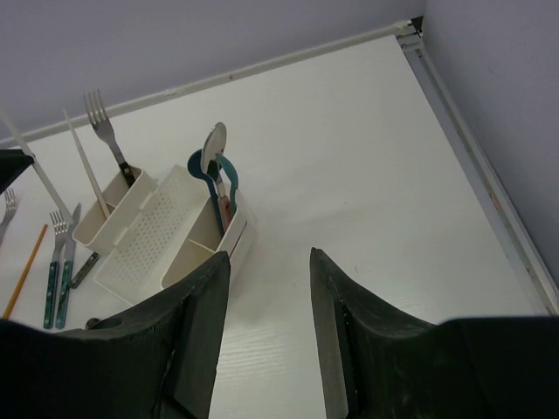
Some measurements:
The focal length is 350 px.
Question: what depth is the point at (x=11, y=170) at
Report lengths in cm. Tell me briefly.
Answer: The point at (x=11, y=170) sits about 37.3 cm away.

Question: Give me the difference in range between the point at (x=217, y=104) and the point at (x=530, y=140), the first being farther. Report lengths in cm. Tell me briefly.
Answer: I'd say 25.1 cm.

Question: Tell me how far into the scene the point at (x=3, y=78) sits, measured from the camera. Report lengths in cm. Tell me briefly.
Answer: About 69.3 cm.

